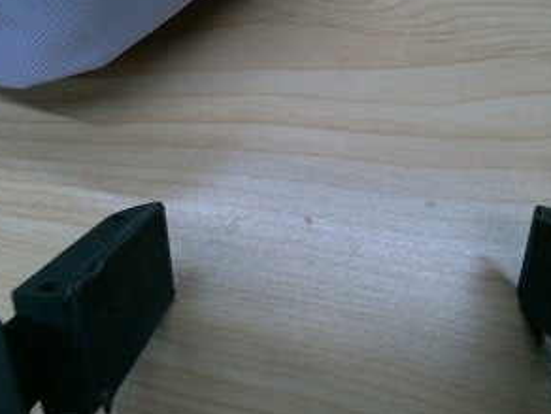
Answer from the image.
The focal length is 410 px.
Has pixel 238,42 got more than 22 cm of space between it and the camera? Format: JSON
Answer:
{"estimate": false}
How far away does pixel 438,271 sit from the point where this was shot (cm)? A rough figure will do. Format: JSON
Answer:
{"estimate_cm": 10}
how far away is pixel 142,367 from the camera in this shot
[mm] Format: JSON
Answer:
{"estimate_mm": 94}
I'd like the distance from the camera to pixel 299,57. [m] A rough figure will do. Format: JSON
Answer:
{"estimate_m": 0.13}
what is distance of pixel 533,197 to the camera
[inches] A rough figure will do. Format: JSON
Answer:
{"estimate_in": 4}
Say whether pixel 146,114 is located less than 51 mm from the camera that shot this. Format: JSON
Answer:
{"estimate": false}
